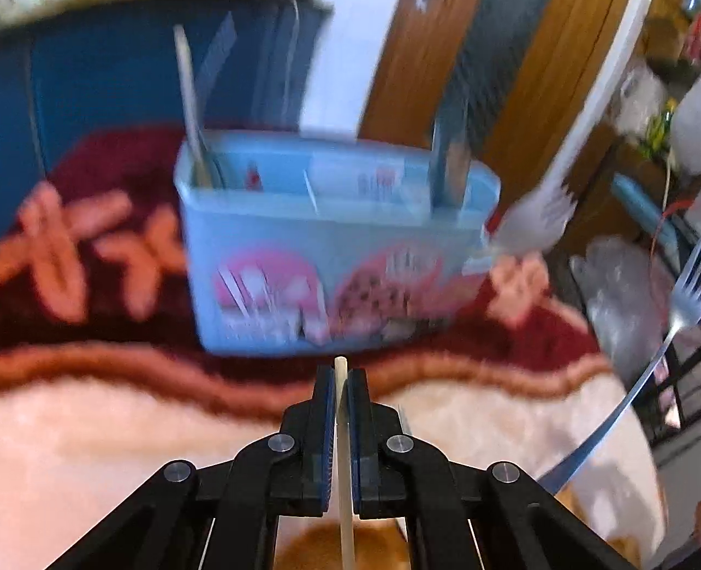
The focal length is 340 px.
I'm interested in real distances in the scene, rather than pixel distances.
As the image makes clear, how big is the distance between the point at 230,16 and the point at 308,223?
921 mm

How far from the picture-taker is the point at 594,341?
295 mm

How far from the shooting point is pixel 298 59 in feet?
3.752

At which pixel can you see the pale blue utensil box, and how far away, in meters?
(334, 264), 0.157 meters

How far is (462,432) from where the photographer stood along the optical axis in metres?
0.192

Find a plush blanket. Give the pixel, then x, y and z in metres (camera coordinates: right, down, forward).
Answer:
(78, 438), at (-0.145, 0.082, 0.122)

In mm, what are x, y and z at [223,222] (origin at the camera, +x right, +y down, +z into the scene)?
(-51, -25, 126)

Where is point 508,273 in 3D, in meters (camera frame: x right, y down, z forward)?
(0.167, -0.012, 0.330)

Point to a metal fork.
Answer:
(680, 319)

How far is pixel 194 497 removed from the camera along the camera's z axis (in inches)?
2.24

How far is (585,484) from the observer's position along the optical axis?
17.8 cm

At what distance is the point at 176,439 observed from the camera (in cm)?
14.5

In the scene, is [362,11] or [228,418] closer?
[228,418]

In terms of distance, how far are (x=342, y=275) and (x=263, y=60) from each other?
3.645 feet

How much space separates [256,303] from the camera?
0.165 metres

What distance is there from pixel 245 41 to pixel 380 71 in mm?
622

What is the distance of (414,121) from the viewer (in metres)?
1.284

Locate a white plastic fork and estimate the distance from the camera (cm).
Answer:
(538,222), 18.4 cm

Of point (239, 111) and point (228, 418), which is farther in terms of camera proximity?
point (239, 111)

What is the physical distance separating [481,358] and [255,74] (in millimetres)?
1113

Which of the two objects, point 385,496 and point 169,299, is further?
point 169,299
